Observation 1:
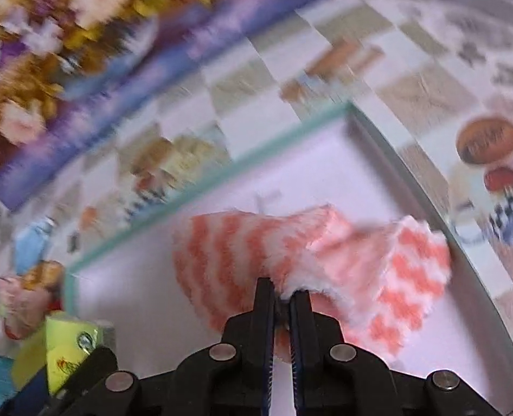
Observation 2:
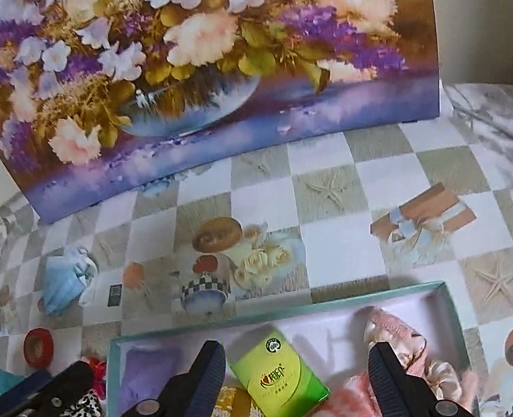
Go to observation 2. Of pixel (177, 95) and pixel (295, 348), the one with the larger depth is pixel (177, 95).
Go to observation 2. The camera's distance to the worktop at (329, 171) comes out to 31.3 cm.
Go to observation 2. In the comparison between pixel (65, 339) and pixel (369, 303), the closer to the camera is pixel (369, 303).
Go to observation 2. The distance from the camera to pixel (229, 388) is 20.1 cm.
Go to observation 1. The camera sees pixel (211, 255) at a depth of 14.0 cm.
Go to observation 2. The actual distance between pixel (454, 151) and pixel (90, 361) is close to 44.3 cm.
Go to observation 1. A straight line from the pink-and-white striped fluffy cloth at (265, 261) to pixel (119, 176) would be 28.3 cm long.
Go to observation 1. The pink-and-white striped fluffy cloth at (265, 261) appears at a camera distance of 12.1 cm.
